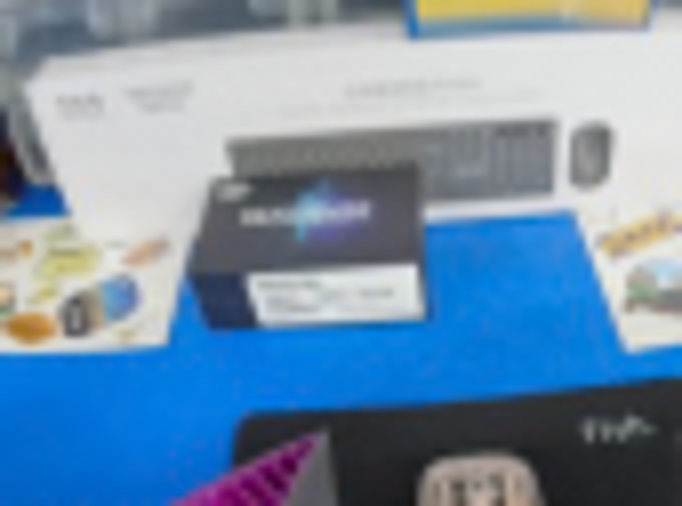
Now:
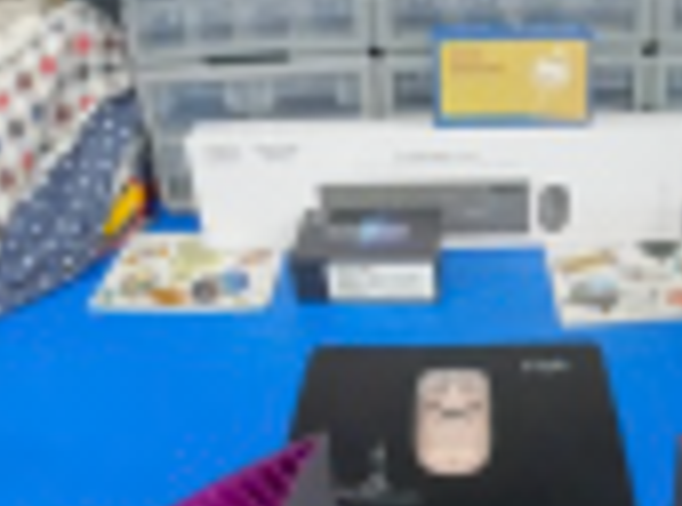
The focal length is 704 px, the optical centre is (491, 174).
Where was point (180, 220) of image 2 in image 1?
[49, 202]
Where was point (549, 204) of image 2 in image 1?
[585, 152]
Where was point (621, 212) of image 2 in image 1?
out of view
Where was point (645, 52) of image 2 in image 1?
out of view
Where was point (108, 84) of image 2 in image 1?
out of view
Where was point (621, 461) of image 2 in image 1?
out of view
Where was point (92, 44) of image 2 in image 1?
out of view
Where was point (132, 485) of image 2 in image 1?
out of view
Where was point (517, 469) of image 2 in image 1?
out of view
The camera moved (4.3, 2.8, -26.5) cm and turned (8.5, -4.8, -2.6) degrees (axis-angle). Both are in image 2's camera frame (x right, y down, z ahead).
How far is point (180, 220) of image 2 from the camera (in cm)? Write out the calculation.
Same point in image 1: (49, 202)
Lens distortion: too large to triangulate
Depth by eye ≈ 82.5 cm
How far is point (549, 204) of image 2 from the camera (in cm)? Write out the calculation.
Same point in image 1: (585, 152)
Lens distortion: small
Corrected for the turn = (585, 152) rotated by (-8.5, 4.8, 2.6) degrees = (645, 263)
Shift in x = 645 - 549 = 96 px
Pixels from centre = 645 - 491 = 154 px
Depth = (focal length * move right - pixels from centre * move ahead) / shift = (704 * 4.3 - 154 * (-26.5)) / 96 = (3027.2 - (-4081)) / 96 = 7108.2 / 96 = 74.0 cm
